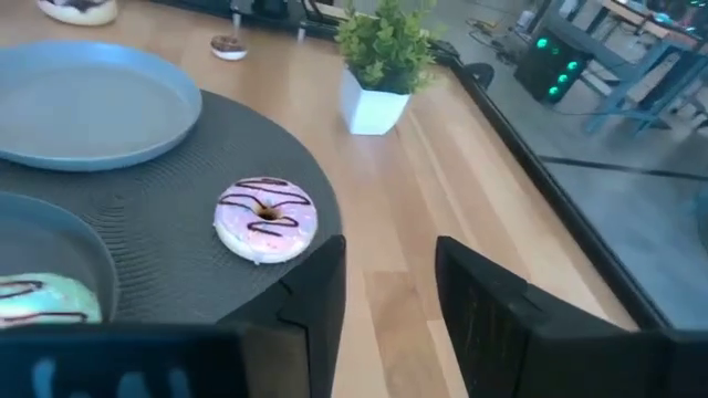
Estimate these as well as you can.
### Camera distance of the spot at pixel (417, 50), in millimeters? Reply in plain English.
The spot at pixel (417, 50) sits 390 mm from the camera.

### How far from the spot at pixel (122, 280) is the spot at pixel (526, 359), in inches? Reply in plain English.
The Euclidean distance from the spot at pixel (526, 359) to the spot at pixel (122, 280) measures 10.3 in.

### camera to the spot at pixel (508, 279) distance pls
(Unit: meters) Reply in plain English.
Along the camera's viewing axis, the spot at pixel (508, 279) is 0.078 m out.

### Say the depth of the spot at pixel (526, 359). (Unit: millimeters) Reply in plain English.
The z-distance from the camera to the spot at pixel (526, 359) is 61 mm.

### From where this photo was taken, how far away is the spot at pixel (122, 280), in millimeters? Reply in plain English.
The spot at pixel (122, 280) appears at a camera distance of 243 mm.

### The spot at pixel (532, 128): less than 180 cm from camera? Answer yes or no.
No.

